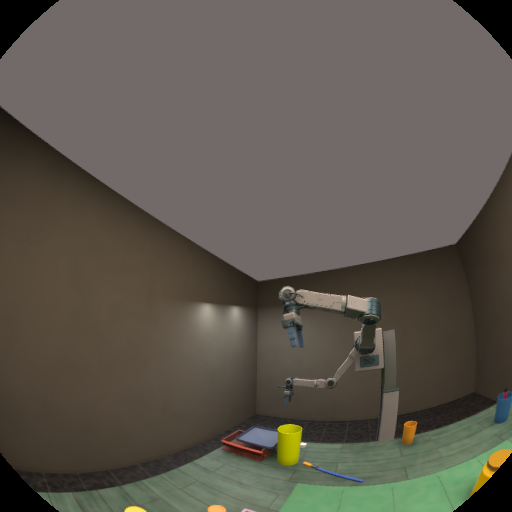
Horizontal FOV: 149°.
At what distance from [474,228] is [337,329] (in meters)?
2.526

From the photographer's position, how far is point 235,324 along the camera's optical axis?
8.559ft

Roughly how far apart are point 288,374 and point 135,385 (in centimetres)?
222.0

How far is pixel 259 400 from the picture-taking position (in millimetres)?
2589

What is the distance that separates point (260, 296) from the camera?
335.7 centimetres

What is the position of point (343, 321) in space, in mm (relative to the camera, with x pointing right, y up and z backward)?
(1280, -958, -2540)

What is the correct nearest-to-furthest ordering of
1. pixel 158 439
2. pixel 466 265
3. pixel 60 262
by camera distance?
pixel 60 262
pixel 158 439
pixel 466 265

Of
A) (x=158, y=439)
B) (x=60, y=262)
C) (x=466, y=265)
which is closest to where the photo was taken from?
(x=60, y=262)

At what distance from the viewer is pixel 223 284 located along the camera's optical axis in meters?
2.555

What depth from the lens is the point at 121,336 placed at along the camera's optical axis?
3.866 ft

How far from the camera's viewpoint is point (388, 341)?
3.252 ft

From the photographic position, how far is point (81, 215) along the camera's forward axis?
1029mm

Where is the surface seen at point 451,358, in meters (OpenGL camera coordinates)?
(2.756, -1.445, -1.451)

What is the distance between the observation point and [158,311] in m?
1.570

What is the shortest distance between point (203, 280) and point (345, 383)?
7.961ft

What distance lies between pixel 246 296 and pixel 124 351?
2071mm

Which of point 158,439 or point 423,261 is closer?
point 158,439

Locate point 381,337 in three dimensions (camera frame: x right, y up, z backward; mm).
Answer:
(788, -512, -971)

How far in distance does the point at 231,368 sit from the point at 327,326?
1501mm

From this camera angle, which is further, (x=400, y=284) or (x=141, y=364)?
(x=400, y=284)

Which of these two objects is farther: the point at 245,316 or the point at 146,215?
the point at 245,316

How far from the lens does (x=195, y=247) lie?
2.197 metres

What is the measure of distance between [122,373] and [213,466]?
1067 mm
